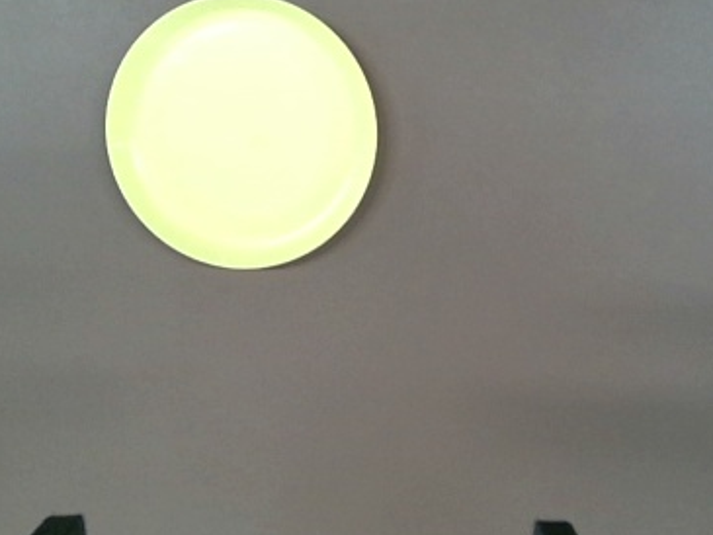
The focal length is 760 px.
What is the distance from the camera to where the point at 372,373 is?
1.838ft

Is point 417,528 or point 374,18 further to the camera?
point 417,528

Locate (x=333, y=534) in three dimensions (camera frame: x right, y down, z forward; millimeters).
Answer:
(-18, 207, 587)

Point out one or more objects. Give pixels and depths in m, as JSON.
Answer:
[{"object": "yellow plate", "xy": [245, 129], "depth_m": 0.524}]

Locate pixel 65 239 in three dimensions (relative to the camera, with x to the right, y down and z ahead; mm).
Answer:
(-211, -21, 551)

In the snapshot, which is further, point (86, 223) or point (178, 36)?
point (86, 223)

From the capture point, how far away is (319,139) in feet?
1.713

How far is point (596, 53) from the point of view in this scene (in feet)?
1.672

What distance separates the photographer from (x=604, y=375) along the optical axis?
55.2 centimetres

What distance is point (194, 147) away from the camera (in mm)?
528

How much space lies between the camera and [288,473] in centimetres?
57.8

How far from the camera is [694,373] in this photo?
549mm

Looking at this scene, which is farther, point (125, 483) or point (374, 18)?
point (125, 483)

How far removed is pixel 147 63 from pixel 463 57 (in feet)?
0.706

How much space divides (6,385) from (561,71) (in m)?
0.467

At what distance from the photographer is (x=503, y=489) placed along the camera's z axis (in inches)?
22.56

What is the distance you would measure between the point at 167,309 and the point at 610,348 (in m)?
0.326

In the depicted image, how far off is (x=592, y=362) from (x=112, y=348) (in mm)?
355
